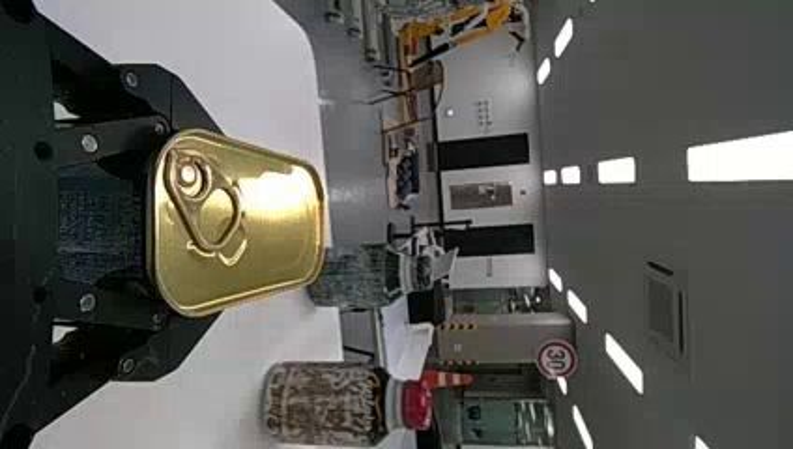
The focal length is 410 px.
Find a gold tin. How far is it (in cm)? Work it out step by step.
Location: (260, 182)
Opposite edges: (236, 141), (236, 304)
Size in the image = 304 - 141 = 163 px
Physical size ≈ 5.6 cm
Distance = focal length * physical size / size in the image = 410 * 5.6 / 163 = 14.1 cm
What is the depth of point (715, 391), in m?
3.092
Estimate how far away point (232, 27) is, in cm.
32.3
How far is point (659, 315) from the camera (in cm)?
388.1
